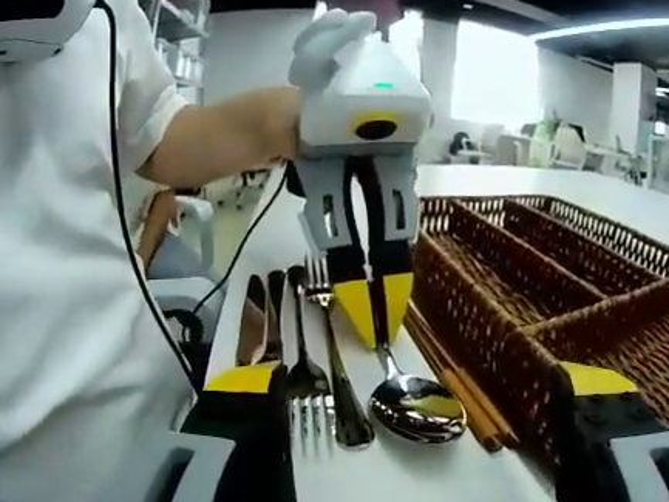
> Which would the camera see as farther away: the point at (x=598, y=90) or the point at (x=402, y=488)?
the point at (x=598, y=90)
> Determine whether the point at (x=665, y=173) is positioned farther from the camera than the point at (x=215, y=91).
no
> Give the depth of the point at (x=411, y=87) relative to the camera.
0.15 meters
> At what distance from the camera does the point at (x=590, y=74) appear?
3.94 meters
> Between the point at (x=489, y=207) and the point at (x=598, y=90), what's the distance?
6.51 meters
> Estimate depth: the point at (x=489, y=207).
0.38 meters
